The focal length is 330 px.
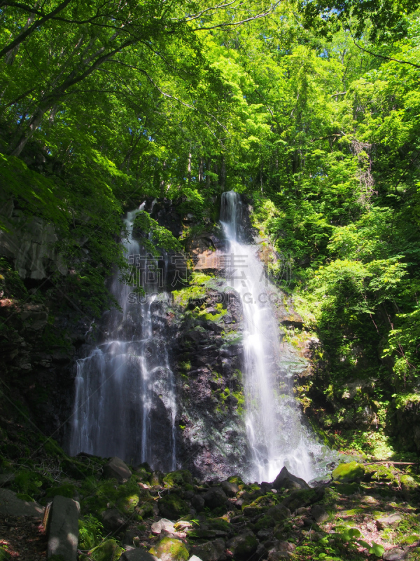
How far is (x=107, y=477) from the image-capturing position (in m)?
6.09

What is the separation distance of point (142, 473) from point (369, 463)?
6.28 m

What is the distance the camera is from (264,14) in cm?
645

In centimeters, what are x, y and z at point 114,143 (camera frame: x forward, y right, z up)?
(1152, -338, 483)

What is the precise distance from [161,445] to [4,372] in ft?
15.8

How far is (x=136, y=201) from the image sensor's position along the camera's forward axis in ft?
51.3

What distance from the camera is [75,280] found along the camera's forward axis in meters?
9.57

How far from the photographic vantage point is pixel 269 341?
12.3 m

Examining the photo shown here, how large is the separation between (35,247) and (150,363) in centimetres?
520

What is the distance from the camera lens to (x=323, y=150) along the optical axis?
17.8 m

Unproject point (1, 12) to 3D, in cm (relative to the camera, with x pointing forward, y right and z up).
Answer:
(688, -439, 565)

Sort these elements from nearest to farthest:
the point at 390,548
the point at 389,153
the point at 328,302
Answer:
1. the point at 390,548
2. the point at 328,302
3. the point at 389,153

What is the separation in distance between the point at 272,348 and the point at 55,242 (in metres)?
8.14

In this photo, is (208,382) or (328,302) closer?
(208,382)

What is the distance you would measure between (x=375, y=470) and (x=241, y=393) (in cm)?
445

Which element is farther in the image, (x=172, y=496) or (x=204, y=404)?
(x=204, y=404)

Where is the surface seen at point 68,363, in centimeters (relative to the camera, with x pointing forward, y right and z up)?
(945, -411, -240)

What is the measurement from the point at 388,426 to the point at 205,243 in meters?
9.72

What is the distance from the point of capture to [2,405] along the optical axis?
6.86 m

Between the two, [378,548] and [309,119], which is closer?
[378,548]

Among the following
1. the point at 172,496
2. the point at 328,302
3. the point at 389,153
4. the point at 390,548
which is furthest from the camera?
the point at 389,153

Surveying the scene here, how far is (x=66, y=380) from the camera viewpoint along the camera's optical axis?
30.6 feet

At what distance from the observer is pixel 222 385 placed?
10.9 m
